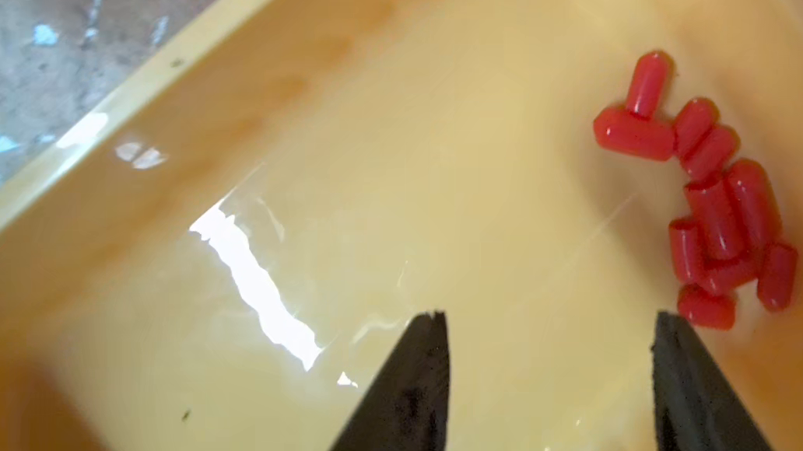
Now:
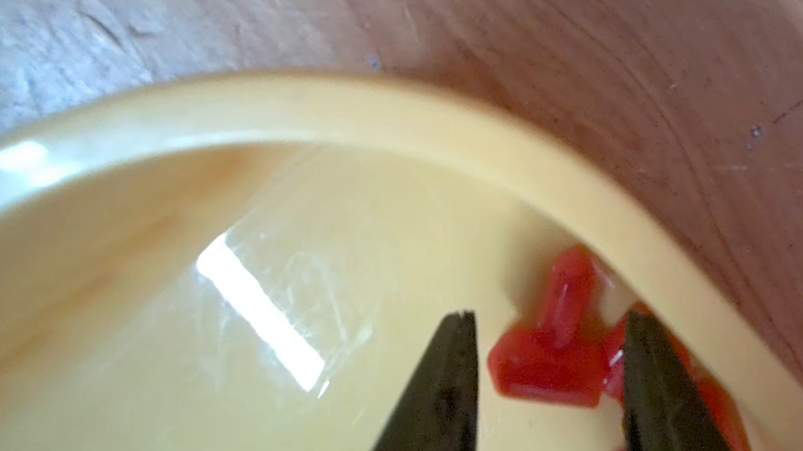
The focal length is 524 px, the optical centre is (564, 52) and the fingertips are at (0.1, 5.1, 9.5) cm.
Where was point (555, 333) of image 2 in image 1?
[643, 106]
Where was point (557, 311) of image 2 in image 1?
[644, 92]
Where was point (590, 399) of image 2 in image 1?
[667, 149]
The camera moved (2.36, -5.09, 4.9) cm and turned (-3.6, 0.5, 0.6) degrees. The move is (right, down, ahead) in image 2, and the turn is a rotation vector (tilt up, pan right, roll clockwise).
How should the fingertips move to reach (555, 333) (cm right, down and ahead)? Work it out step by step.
Same point in image 1: (643, 106)
Lens distortion: small
Without the rotation = (643, 106) rotated by (3.6, -0.5, -0.6) degrees = (638, 72)
Disparity in y = 72 - 333 = -261 px
Pixels from centre = 72 - 52 = 20 px
Depth = (focal length * move down - pixels from centre * move ahead) / disparity = (524 * (-5.09) - 20 * 4.9) / (-261) = (-2667.16 - 98) / (-261) = -2765.16 / (-261) = 10.6 cm
Right of the camera ~ -0.2 cm
Down from the camera ~ 5.3 cm
From the fingertips = (right, down, depth) - fingertips = (-0.2, 5.3, 10.6) - (0.1, 5.1, 9.5) = (-0.3, 0.2, 1.1) cm
Between the fingers? maybe
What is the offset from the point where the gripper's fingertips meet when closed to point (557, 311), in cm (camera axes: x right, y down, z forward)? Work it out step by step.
Same point in image 1: (644, 92)
Lens distortion: small
Without the rotation = (644, 92) rotated by (3.6, -0.5, -0.6) degrees = (639, 58)
Disparity in y = 58 - 311 = -253 px
Pixels from centre = 58 - 52 = 6 px
Depth = (focal length * move down - pixels from centre * move ahead) / disparity = (524 * (-5.09) - 6 * 4.9) / (-253) = (-2667.16 - 29.4) / (-253) = -2696.56 / (-253) = 10.7 cm
Right of the camera ~ -0.1 cm
Down from the camera ~ 4.9 cm
From the fingertips = (right, down, depth) - fingertips = (-0.1, 4.9, 10.7) - (0.1, 5.1, 9.5) = (-0.2, -0.2, 1.2) cm
Between the fingers? maybe
